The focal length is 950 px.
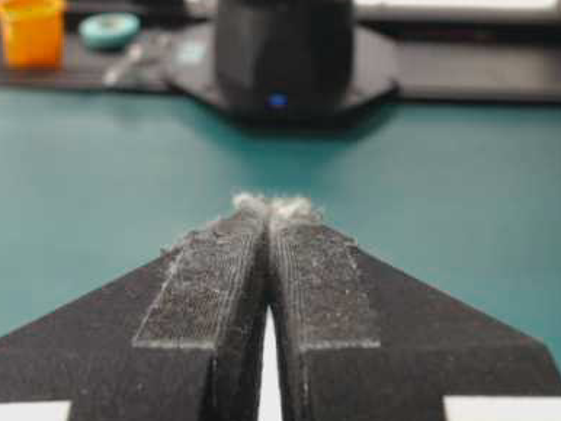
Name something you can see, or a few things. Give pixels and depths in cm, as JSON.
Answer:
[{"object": "orange cup", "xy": [31, 23], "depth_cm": 89.2}]

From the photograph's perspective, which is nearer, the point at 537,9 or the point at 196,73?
the point at 196,73

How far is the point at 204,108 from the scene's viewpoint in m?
0.851

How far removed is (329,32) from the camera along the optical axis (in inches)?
31.60

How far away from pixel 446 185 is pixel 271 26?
0.654 feet

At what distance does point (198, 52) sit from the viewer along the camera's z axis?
35.63 inches

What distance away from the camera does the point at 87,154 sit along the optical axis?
2.541 ft

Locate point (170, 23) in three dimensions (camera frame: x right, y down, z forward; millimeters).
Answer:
(-118, -200, 1010)

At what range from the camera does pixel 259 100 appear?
816 mm

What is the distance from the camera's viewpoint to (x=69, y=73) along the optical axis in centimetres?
90.3

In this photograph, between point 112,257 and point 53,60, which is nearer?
point 112,257

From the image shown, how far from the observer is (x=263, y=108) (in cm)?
80.7

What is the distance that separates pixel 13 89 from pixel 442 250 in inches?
17.61

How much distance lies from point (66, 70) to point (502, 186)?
431mm

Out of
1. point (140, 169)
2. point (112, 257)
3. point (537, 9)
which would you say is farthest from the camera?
point (537, 9)

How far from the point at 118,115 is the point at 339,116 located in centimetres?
19.6

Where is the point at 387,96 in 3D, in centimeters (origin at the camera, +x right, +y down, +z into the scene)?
(9.8, -10.5, 86.6)

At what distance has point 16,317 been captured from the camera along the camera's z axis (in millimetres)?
595
